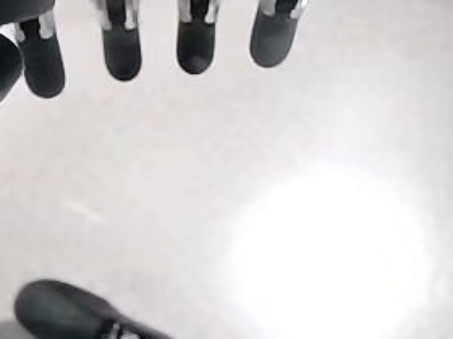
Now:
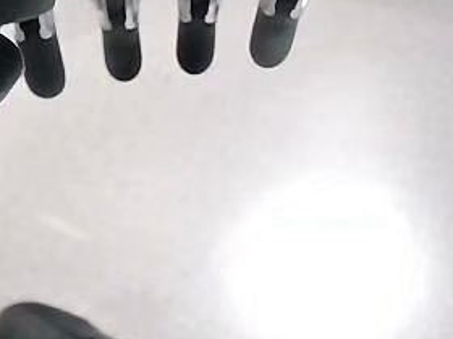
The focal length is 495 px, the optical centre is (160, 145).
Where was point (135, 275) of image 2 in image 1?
[156, 258]
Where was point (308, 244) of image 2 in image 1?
[331, 238]
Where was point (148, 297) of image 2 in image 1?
[168, 281]
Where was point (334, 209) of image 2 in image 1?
[359, 205]
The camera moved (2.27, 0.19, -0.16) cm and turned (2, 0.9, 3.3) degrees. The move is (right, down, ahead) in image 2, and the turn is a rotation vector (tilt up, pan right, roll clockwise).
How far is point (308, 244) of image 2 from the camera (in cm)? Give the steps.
In image 1: (331, 238)
Lens distortion: small
Without the rotation = (331, 238) rotated by (-2, -0.9, -3.3) degrees = (329, 246)
Shift in x = 329 − 308 = 21 px
Pixels from centre = 329 − 160 = 169 px
Depth = (focal length × move right − pixels from centre × move ahead) / shift = (495 × 2.27 − 169 × (-0.16)) / 21 = (1123.65 − (-27.04)) / 21 = 1150.69 / 21 = 54.8 cm
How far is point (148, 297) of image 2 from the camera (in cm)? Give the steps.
In image 1: (168, 281)
Lens distortion: small
Without the rotation = (168, 281) rotated by (-2, -0.9, -3.3) degrees = (169, 299)
Shift in x = 169 − 148 = 21 px
Pixels from centre = 169 − 160 = 9 px
Depth = (focal length × move right − pixels from centre × move ahead) / shift = (495 × 2.27 − 9 × (-0.16)) / 21 = (1123.65 − (-1.44)) / 21 = 1125.09 / 21 = 53.6 cm
